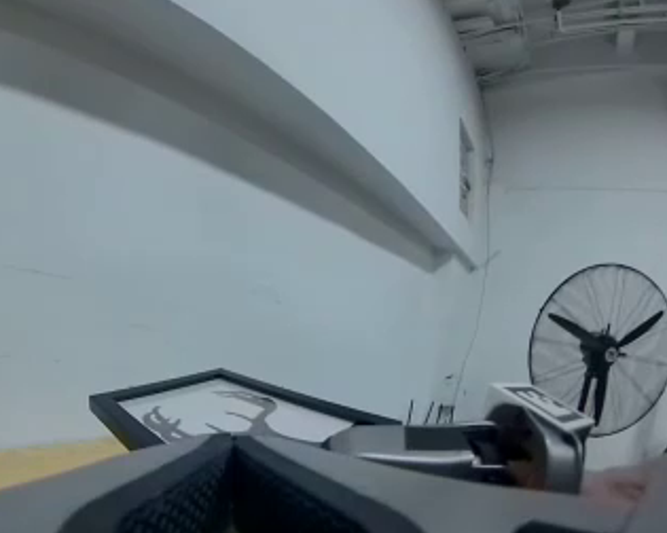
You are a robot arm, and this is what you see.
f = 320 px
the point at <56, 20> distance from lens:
0.333 meters
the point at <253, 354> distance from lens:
0.800 meters
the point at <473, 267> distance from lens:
2.623 meters
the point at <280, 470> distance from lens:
0.080 meters
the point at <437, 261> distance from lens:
2.200 meters
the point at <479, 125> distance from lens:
2.633 meters
